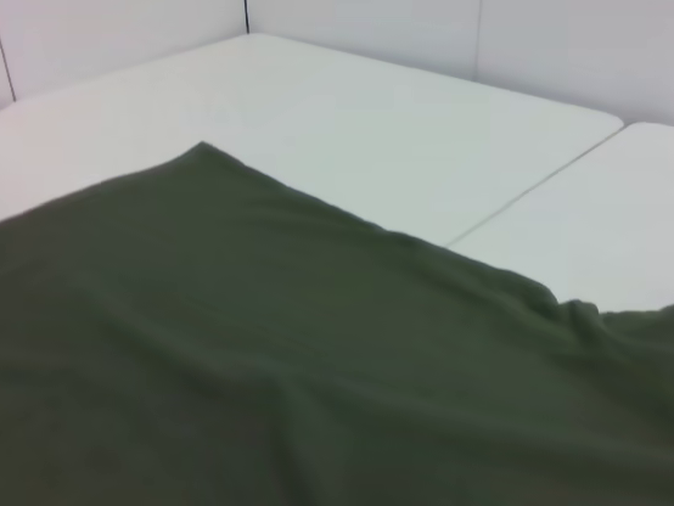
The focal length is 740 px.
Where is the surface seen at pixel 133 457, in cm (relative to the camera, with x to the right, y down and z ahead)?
(-11.0, 11.1, 39.8)

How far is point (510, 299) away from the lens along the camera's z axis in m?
0.505

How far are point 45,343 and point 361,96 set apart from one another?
51.9 cm

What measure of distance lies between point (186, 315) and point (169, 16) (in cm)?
63.5

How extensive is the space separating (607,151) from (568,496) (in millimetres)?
453

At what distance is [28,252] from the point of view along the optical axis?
585 mm

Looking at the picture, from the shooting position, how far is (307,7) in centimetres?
105.4

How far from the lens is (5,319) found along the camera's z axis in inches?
20.08

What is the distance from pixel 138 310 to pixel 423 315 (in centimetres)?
19.8

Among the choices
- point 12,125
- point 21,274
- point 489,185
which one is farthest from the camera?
point 12,125

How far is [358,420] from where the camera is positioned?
417 mm

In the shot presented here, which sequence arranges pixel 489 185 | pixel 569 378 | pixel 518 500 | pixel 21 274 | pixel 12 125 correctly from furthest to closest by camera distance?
1. pixel 12 125
2. pixel 489 185
3. pixel 21 274
4. pixel 569 378
5. pixel 518 500

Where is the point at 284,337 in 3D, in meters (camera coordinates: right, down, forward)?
(-0.035, 0.056, 0.485)

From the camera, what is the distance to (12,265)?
0.569 meters

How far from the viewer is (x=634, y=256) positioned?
56.7cm

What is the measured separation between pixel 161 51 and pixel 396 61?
320 mm

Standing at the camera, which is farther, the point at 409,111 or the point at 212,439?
the point at 409,111

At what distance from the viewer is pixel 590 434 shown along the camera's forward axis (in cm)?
40.1

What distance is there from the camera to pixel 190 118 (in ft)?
2.729

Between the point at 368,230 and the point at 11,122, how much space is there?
466mm

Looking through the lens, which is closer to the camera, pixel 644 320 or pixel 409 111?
pixel 644 320

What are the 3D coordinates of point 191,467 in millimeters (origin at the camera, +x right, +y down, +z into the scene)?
(-77, 114, 391)

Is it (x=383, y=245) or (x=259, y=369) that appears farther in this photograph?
(x=383, y=245)
